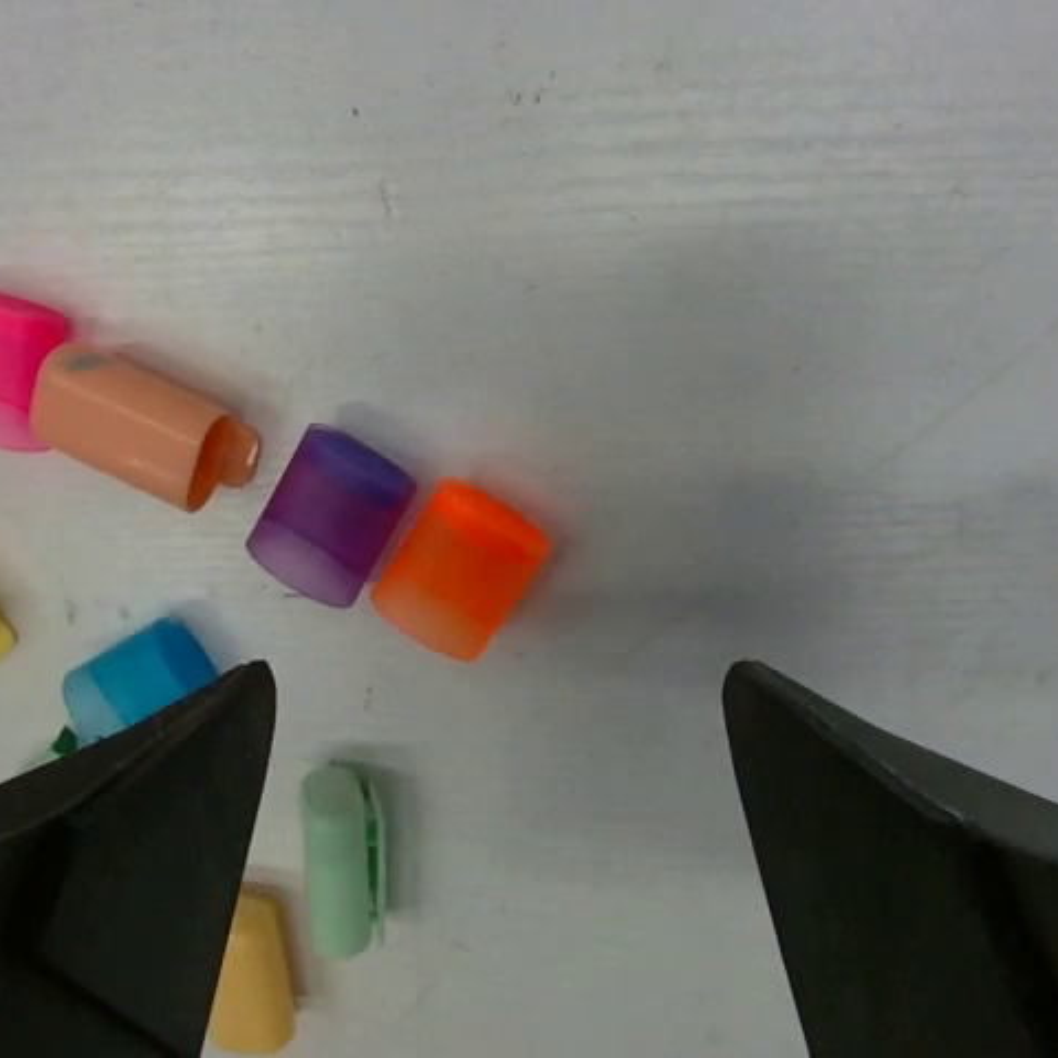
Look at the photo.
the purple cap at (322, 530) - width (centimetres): 2.5
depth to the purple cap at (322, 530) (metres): 0.176
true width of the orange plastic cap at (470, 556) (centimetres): 2.5
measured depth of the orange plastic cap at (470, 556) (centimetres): 17.2
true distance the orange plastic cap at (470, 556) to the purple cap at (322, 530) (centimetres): 3.1
